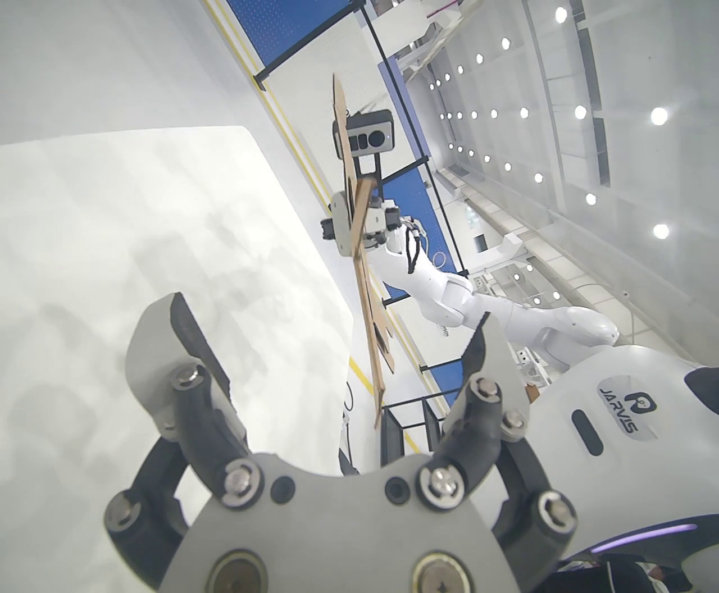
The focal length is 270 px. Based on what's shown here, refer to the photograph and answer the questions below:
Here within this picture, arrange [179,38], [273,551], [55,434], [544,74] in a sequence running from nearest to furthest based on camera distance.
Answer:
1. [273,551]
2. [55,434]
3. [179,38]
4. [544,74]

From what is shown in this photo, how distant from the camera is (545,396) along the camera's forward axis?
45.7 cm

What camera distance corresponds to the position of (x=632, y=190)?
3.209 meters

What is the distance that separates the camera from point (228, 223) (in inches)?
17.27

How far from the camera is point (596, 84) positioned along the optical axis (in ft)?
9.913

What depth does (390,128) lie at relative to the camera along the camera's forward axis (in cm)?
27.9

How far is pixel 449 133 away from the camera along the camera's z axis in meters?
6.117

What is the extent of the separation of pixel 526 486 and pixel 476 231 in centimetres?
662.3

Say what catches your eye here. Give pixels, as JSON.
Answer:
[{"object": "narrow strip", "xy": [367, 314]}]

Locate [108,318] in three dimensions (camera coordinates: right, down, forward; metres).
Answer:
(-0.212, 0.015, 0.233)

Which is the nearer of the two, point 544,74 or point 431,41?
point 544,74

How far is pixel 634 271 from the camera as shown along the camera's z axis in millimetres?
3580

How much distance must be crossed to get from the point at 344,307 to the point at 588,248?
17.516 feet

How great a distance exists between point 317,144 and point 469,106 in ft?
15.711

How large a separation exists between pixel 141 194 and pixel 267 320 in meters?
0.242

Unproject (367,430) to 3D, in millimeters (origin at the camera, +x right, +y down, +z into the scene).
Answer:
(184, 979, 2018)

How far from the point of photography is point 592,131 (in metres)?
3.397

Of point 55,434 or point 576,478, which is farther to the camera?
point 576,478
